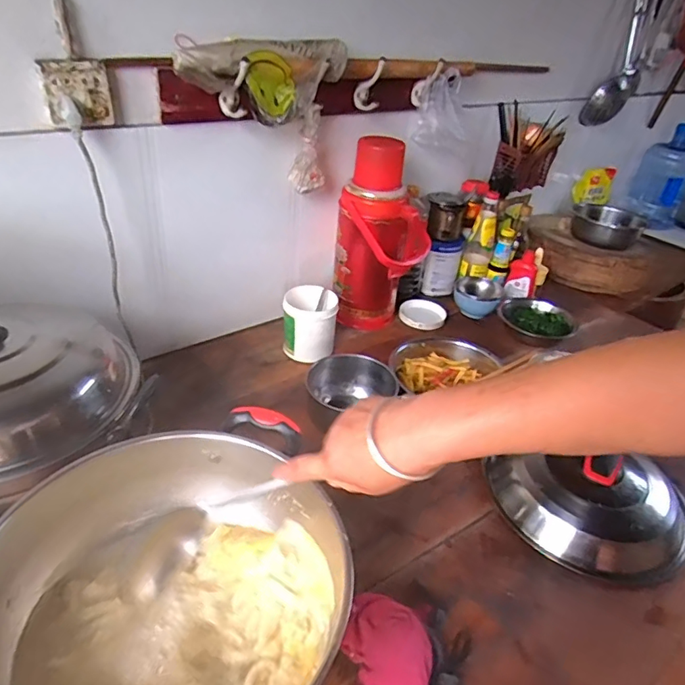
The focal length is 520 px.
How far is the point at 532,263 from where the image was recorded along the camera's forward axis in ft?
4.506

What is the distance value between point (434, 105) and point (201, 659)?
3.598ft

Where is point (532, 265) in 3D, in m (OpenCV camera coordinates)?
(0.502, -0.204, 1.375)

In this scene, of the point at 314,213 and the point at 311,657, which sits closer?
the point at 311,657

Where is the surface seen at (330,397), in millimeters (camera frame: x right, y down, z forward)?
(-22, 107, 1013)

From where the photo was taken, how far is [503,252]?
1406 mm

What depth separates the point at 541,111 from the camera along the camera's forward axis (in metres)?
1.519

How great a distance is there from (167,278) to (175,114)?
0.303 meters

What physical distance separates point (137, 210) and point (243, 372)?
0.361m

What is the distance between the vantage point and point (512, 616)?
26.91 inches

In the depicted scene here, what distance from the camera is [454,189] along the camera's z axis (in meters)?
1.482

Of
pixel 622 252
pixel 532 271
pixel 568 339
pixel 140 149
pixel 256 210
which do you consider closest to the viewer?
pixel 140 149

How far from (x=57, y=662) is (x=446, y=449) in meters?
0.426

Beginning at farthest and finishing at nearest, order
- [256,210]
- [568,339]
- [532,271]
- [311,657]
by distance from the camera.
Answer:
[532,271] > [568,339] > [256,210] > [311,657]

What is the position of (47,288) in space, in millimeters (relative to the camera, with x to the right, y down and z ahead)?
(-474, -86, 833)

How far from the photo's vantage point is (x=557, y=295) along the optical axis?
5.272 feet

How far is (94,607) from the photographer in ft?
1.740

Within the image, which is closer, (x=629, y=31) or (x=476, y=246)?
(x=476, y=246)

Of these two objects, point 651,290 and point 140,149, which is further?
point 651,290

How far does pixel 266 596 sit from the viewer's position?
0.545 metres

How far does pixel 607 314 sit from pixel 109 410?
126.9 cm

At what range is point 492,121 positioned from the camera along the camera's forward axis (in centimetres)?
142.7

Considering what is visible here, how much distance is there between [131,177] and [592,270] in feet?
4.134
